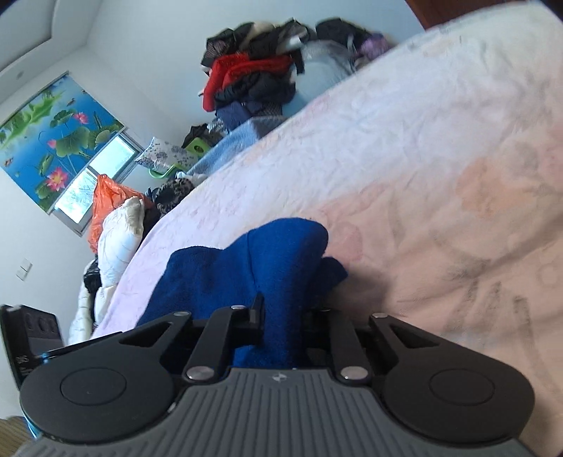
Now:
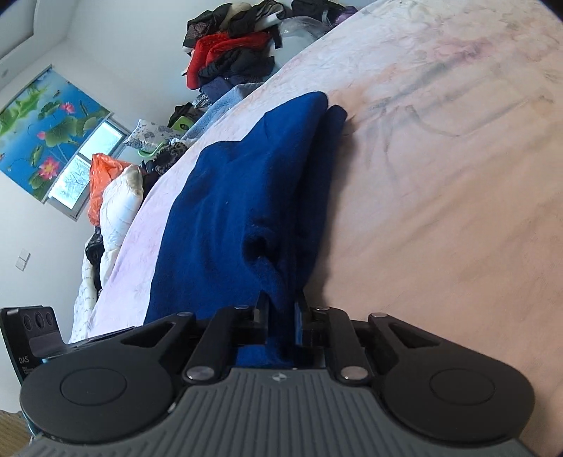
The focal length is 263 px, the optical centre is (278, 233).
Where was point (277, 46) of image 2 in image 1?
[299, 71]
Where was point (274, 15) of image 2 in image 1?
[298, 37]
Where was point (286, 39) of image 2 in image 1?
[309, 65]
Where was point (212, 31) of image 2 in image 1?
[231, 51]
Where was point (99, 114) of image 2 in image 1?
[113, 127]
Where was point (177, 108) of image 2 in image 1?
[192, 128]
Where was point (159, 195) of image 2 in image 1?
[156, 246]
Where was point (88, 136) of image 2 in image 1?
[100, 149]
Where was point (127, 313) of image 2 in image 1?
hidden
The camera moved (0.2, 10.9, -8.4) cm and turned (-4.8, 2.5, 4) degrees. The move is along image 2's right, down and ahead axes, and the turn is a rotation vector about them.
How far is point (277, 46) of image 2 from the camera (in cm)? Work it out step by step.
Match in image 1: (299, 71)
Lens distortion: too large to triangulate
Depth ≈ 143.6 cm
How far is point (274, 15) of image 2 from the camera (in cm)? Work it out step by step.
Match in image 1: (298, 37)
Lens distortion: too large to triangulate
Depth ≈ 131.8 cm
